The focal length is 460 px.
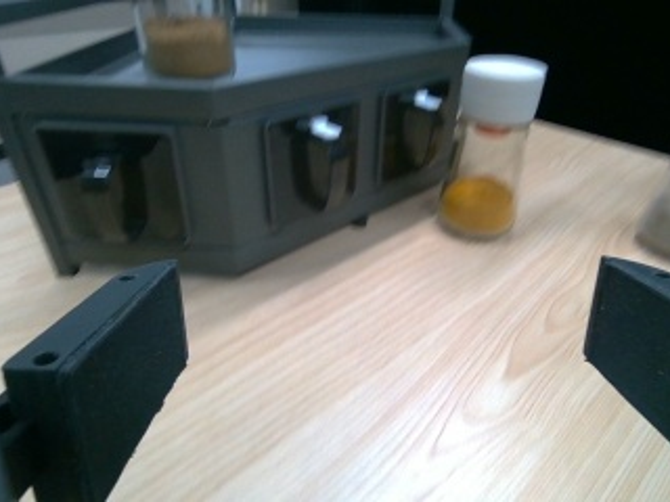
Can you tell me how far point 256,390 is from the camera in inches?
11.24

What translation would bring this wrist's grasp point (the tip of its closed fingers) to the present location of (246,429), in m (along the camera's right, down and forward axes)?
(-0.061, 0.095, 0.148)

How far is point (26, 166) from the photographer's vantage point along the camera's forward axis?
1.047 feet

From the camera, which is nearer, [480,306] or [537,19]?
[480,306]

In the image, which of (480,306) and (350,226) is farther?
(350,226)

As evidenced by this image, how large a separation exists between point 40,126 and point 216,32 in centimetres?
13.4

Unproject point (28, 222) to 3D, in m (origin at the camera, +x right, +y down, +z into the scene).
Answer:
(-0.306, -0.028, 0.453)

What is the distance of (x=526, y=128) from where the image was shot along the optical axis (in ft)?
1.278

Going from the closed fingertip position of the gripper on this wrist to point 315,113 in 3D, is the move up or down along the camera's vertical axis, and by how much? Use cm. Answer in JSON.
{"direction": "up", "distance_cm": 11.3}

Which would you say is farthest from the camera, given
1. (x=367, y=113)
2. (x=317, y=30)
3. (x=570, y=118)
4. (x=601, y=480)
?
(x=570, y=118)

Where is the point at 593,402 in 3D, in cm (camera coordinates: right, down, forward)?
(16.0, 9.4, 27.8)

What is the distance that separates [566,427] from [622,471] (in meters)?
0.033

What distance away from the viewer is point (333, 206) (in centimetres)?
40.6

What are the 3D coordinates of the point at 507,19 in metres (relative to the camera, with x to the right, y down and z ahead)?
(0.407, -0.545, 1.063)

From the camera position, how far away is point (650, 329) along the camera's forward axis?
0.083 metres

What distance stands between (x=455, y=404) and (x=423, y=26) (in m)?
0.446

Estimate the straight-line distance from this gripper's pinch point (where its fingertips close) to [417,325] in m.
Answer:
0.234

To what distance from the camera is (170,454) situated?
0.810ft

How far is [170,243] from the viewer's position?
0.358 meters

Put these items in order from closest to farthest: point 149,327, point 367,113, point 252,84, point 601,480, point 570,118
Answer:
point 149,327, point 601,480, point 252,84, point 367,113, point 570,118

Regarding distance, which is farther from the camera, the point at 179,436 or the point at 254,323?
the point at 254,323

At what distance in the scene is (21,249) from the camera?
0.413 metres

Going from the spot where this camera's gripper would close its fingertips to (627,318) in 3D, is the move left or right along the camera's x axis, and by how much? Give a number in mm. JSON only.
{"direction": "right", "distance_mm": 47}

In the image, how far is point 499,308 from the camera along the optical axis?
35.3cm

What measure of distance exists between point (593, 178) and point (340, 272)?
1.242 ft

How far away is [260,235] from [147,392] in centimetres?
29.2

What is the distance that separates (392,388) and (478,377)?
5.8 centimetres
